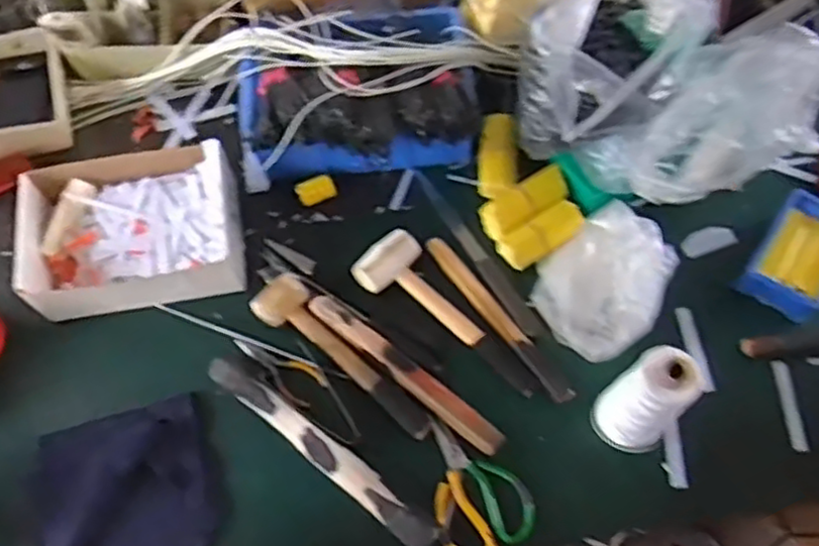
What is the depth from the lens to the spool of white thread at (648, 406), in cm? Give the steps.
Edges: (688, 353), (605, 442)
True size across the line of sight ≈ 12.9 cm
Size in pixels = sqrt((688 - 605)^2 + (442 - 353)^2) = 122 px
Focal length ≈ 700 px
Distance from the camera = focal length * true size / size in pixels = 700 * 12.9 / 122 = 74.0 cm
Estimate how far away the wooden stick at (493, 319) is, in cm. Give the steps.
Edges: (429, 239), (569, 400)
True size across the line of sight ≈ 25.9 cm
Size in pixels = sqrt((569 - 429)^2 + (400 - 239)^2) = 213 px
Distance from the camera = focal length * true size / size in pixels = 700 * 25.9 / 213 = 85.1 cm
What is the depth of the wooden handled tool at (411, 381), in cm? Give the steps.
Edges: (314, 297), (499, 449)
True size across the line of sight ≈ 27.9 cm
Size in pixels = sqrt((499 - 314)^2 + (449 - 297)^2) = 239 px
Distance from the camera = focal length * true size / size in pixels = 700 * 27.9 / 239 = 81.7 cm
